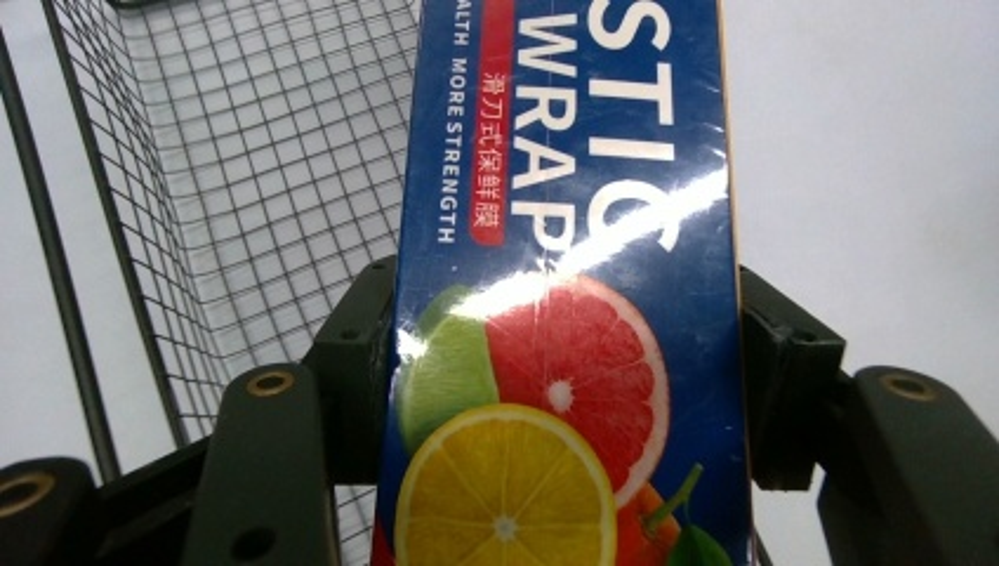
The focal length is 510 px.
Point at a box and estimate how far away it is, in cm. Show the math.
Location: (564, 453)
Edges: (399, 283), (736, 283)
Apparent size = 736 - 399 = 337 px
Real size: about 5.3 cm
Depth = focal length * real size / apparent size = 510 * 5.3 / 337 = 8.0 cm
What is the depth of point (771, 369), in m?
0.074
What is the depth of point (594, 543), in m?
0.070
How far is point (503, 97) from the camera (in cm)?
8.8
